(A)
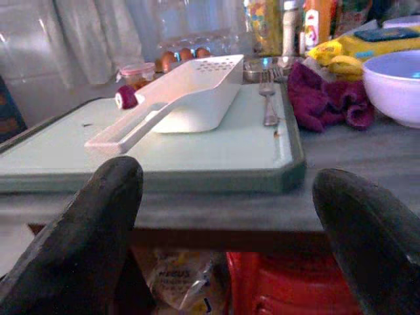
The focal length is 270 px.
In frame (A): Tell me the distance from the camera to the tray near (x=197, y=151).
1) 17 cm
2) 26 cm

2

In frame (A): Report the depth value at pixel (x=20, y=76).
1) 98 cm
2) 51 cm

1

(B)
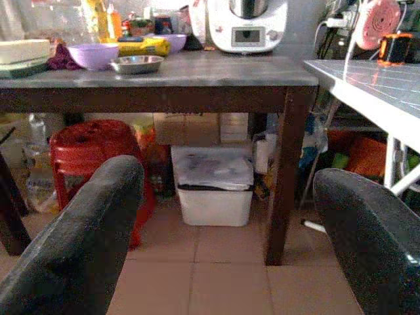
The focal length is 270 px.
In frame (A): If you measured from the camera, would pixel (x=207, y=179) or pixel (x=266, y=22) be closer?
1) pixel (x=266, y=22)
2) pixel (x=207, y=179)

2

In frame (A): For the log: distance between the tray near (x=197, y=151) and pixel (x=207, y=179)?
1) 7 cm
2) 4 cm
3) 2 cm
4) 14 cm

2

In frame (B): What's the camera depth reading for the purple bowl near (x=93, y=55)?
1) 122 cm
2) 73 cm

2

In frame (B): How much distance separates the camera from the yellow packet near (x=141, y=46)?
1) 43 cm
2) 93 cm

2

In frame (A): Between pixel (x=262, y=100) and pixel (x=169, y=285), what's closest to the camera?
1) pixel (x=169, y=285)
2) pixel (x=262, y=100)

2

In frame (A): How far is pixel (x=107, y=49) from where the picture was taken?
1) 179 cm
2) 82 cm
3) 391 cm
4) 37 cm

2

